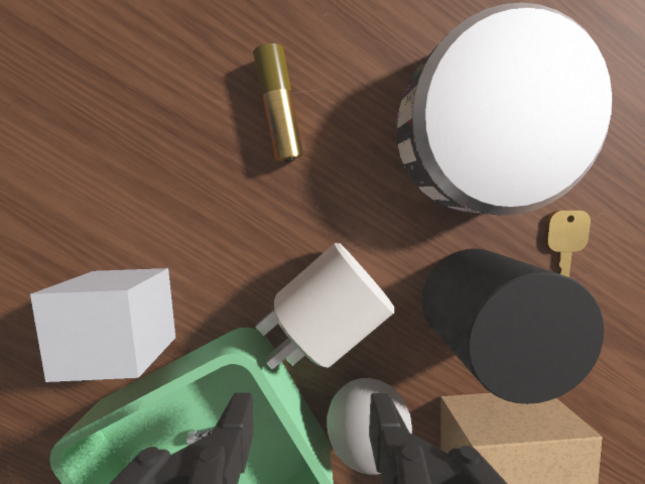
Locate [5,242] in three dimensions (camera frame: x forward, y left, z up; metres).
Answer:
(0.168, 0.163, 0.000)

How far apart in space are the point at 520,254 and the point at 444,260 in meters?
0.04

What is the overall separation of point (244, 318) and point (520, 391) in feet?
0.43

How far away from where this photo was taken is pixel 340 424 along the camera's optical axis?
154 mm

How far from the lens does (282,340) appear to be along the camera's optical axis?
18.1cm

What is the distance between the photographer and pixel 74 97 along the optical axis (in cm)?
15.8

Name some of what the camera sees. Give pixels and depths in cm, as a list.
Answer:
- ball (355,421): 15.0 cm
- key (566,235): 17.4 cm
- tray (201,415): 18.3 cm
- cylinder (514,324): 12.6 cm
- can (505,111): 13.2 cm
- plug (326,310): 13.4 cm

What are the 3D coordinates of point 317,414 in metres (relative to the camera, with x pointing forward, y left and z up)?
(0.189, 0.003, -0.100)

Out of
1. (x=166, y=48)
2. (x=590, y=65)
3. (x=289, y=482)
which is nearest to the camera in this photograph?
(x=590, y=65)

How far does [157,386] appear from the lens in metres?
0.15

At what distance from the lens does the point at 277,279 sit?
17.6 centimetres

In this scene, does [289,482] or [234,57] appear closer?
[234,57]

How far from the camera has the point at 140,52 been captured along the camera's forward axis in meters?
0.16

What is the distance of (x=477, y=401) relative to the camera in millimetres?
183

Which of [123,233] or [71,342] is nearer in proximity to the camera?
[71,342]

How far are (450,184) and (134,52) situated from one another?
160 mm

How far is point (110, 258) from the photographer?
171 millimetres

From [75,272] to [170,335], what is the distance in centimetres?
6.0
